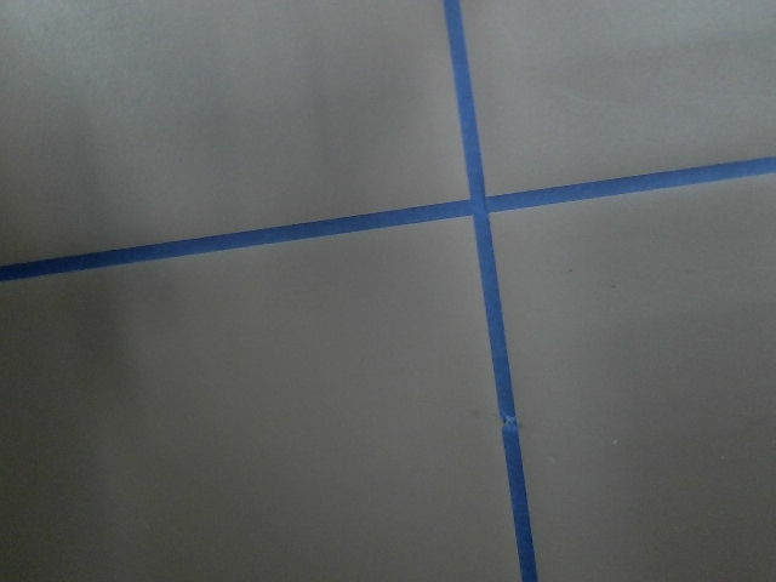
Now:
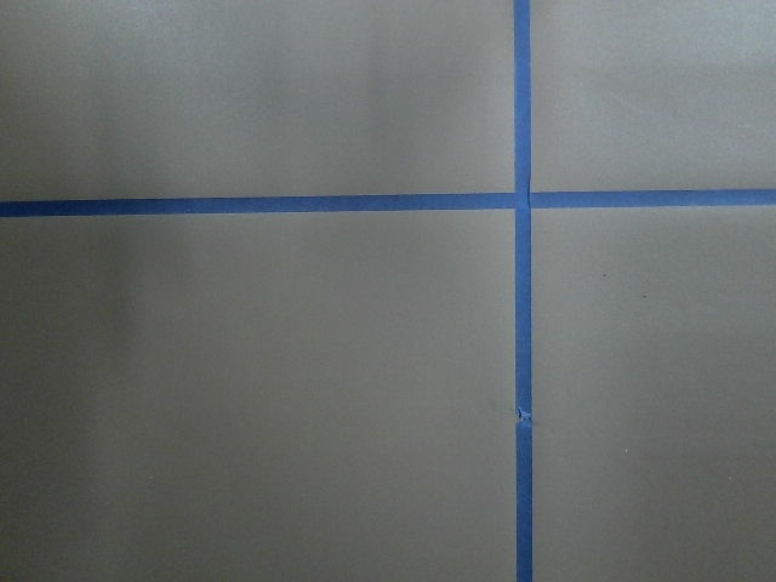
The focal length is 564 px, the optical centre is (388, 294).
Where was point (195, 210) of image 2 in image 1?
[156, 256]
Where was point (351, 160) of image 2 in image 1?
[303, 187]
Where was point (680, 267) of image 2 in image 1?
[645, 252]
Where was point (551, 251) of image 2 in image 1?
[514, 253]
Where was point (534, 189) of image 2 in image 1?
[489, 193]
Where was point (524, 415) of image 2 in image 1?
[508, 419]
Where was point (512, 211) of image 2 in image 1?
[470, 218]
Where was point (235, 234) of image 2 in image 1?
[198, 275]
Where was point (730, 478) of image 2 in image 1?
[722, 457]
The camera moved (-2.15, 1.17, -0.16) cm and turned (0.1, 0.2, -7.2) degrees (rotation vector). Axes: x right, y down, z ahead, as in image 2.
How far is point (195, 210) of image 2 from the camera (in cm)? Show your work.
Match in image 1: (156, 256)
Lens distortion: small
With the camera's turn undone = (156, 256) rotated by (-0.1, -0.2, 7.2) degrees = (160, 228)
Shift in x = 160 - 195 = -35 px
Pixels from centre = 160 - 388 = -228 px
Depth = (focal length * move right - pixels from centre * move ahead) / shift = (564 * (-2.15) - (-228) * (-0.16)) / (-35) = (-1212.6 - 36.48) / (-35) = -1249.08 / (-35) = 35.7 cm
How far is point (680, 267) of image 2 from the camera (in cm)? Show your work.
Match in image 1: (645, 252)
Lens distortion: small
With the camera's turn undone = (645, 252) rotated by (-0.1, -0.2, 7.2) degrees = (646, 285)
Shift in x = 646 - 680 = -34 px
Pixels from centre = 646 - 388 = 258 px
Depth = (focal length * move right - pixels from centre * move ahead) / shift = (564 * (-2.15) - 258 * (-0.16)) / (-34) = (-1212.6 - (-41.28)) / (-34) = -1171.32 / (-34) = 34.5 cm
